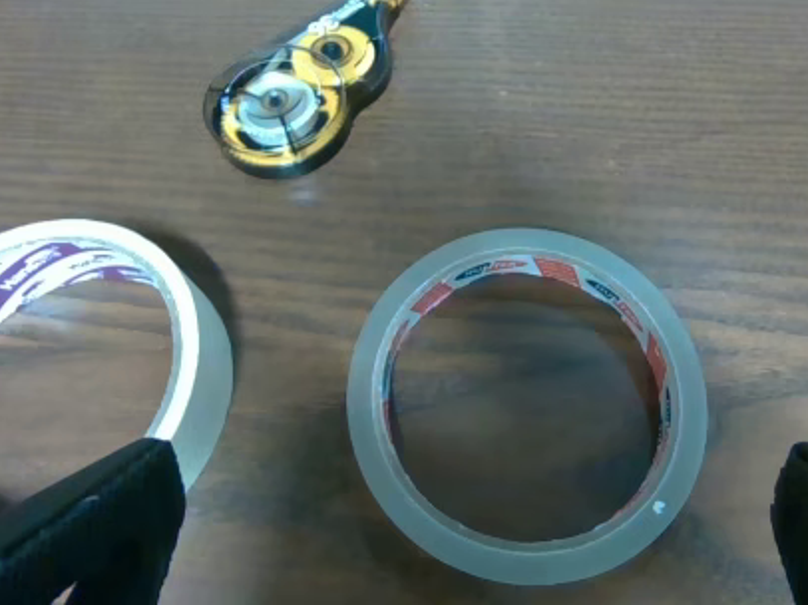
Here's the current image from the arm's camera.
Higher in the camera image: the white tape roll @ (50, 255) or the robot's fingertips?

the white tape roll @ (50, 255)

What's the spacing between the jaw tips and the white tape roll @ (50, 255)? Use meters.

0.156 m

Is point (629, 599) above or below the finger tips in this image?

below

